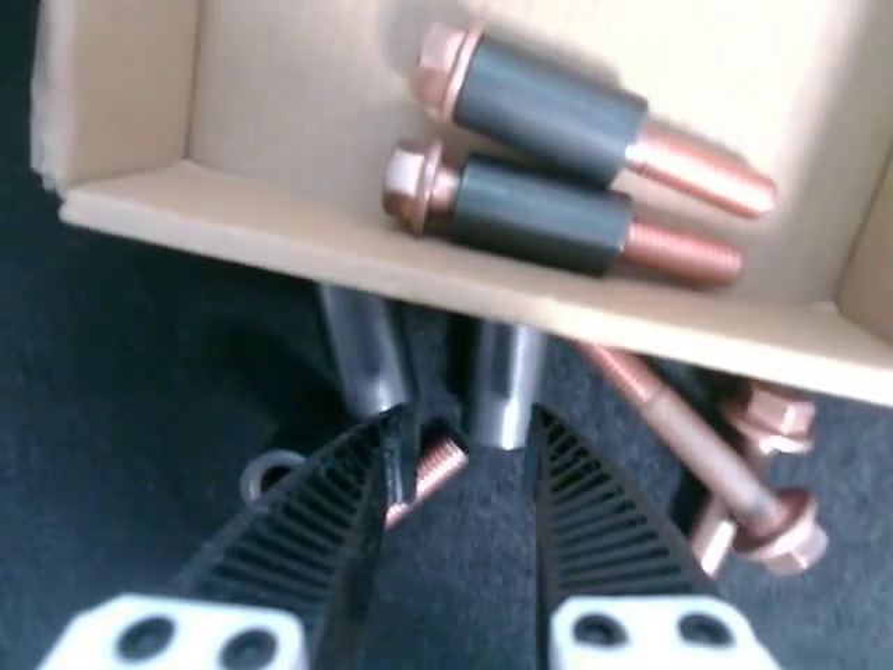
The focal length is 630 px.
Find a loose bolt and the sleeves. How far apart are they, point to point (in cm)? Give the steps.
Loose bolt: at (434, 468), depth: about 15.6 cm
Sleeves: at (503, 369), depth: about 14.2 cm
Gap in the image plane: about 3.0 cm
Depth gap = 15.6 - 14.2 = 1.4 cm
Straight-line distance = sqrt(gap in the image plane^2 + depth gap^2) = sqrt(3.0^2 + 1.4^2) = 3.3 cm
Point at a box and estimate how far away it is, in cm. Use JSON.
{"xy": [281, 231], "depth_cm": 11.3}
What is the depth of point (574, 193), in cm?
13.2
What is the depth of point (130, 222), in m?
0.107
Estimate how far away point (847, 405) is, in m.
0.151
